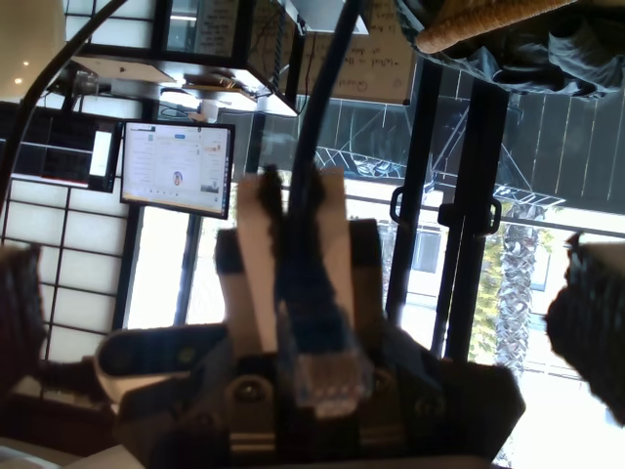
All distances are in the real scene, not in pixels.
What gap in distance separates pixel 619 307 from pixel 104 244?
2828 mm

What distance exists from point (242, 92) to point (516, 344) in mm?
1886

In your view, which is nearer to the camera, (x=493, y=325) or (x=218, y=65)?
(x=218, y=65)

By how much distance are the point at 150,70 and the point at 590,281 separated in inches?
79.32

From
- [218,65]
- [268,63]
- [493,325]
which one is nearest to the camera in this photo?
[218,65]

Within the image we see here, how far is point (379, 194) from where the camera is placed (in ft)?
9.424

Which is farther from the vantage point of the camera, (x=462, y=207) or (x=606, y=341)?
(x=462, y=207)

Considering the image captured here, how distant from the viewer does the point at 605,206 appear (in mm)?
2908

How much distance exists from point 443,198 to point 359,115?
0.562m

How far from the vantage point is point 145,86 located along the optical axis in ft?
7.140

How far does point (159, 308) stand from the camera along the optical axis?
2.719m

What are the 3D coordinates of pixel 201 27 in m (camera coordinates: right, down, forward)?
(-0.370, -0.717, 2.039)

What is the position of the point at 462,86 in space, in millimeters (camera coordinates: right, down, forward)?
(683, -681, 2684)

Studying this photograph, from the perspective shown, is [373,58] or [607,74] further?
[373,58]

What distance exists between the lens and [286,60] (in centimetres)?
249.1

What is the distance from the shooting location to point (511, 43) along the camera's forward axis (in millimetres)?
2058

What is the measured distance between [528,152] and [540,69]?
0.929 metres

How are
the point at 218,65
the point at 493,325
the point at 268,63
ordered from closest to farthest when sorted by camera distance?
the point at 218,65 → the point at 268,63 → the point at 493,325

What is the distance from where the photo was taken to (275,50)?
2396mm

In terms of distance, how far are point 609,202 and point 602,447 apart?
114.8cm

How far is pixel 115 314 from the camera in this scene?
9.097 ft

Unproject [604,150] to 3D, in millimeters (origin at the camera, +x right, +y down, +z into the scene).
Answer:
(1413, -420, 2886)

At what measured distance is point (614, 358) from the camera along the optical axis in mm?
111
